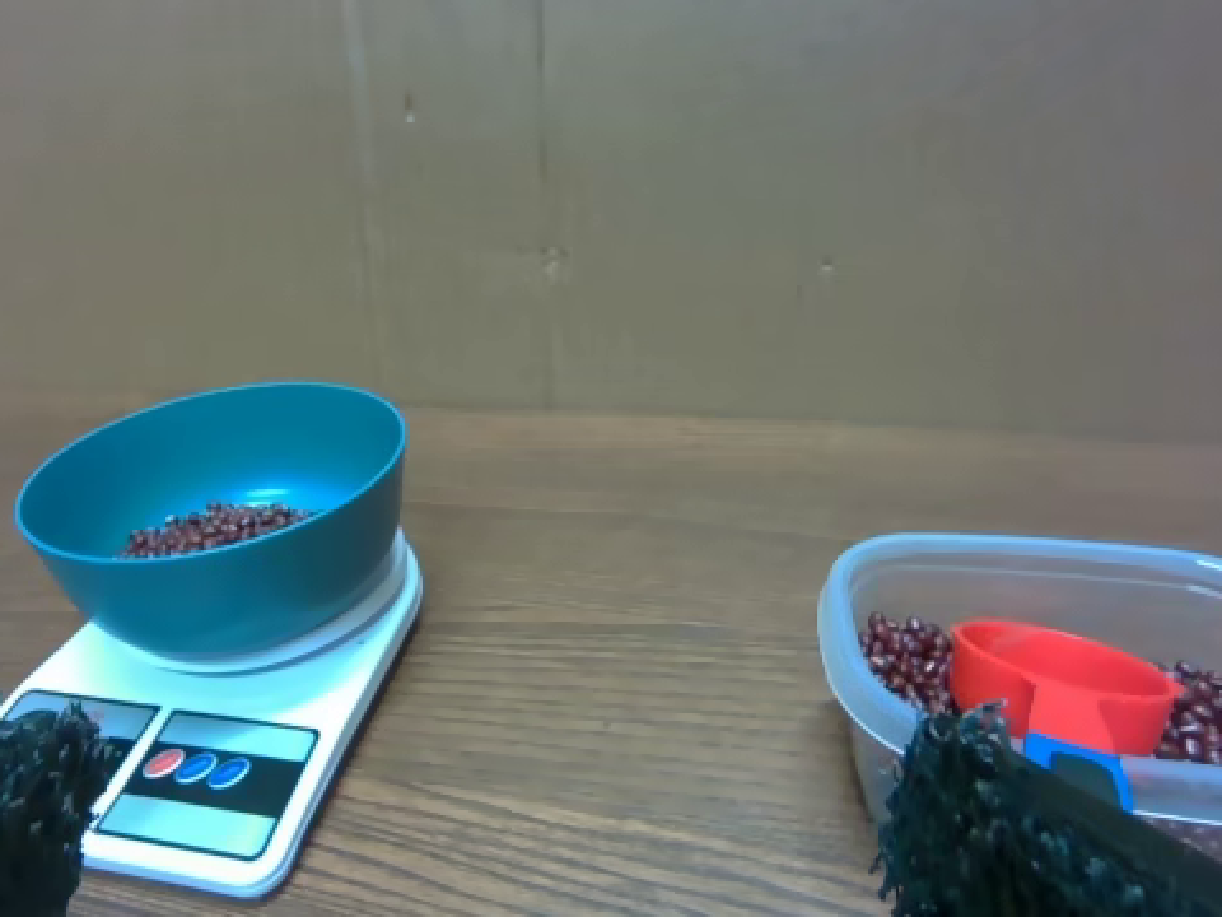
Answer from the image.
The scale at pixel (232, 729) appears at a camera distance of 33 cm.
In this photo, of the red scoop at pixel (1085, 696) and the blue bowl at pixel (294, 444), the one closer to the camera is the red scoop.
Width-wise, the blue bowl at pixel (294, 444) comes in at 14 cm.
